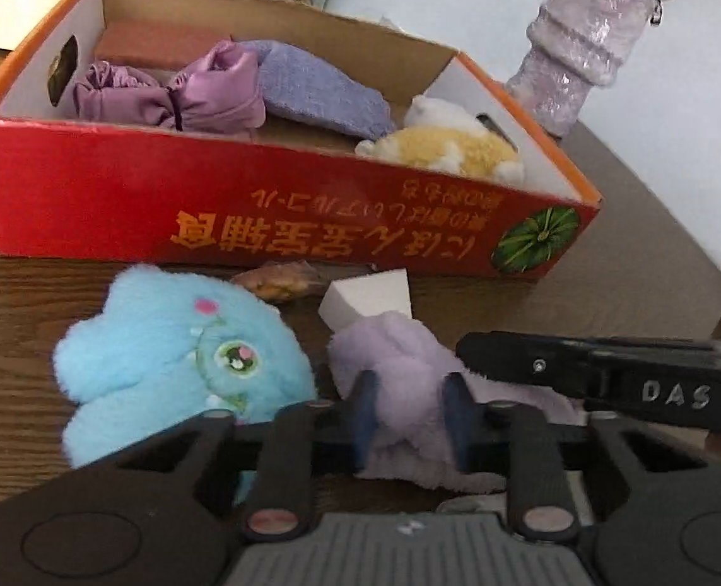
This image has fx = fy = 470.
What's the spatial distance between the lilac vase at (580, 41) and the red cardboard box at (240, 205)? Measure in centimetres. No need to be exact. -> roughly 50 cm
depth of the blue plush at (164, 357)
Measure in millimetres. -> roughly 134 mm
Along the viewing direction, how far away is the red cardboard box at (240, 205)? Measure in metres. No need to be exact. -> roughly 0.18 m
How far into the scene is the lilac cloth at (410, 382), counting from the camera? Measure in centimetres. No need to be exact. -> roughly 14 cm
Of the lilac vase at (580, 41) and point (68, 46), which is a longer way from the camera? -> the lilac vase at (580, 41)
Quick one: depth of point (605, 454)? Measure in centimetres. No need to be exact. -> roughly 7 cm
